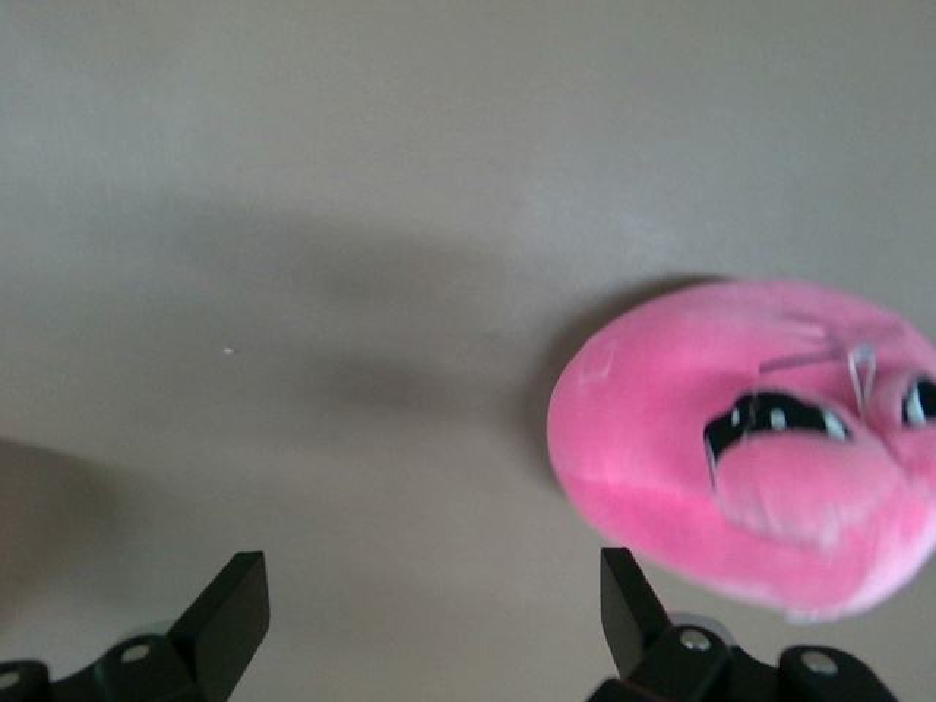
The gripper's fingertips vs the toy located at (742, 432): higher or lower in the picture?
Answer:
lower
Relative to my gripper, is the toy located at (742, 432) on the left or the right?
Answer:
right
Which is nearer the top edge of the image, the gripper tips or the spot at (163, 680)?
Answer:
the gripper tips
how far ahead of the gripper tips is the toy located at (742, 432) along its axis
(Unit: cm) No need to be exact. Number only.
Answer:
3
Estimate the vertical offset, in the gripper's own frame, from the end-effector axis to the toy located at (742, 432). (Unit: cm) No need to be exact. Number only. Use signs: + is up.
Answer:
3
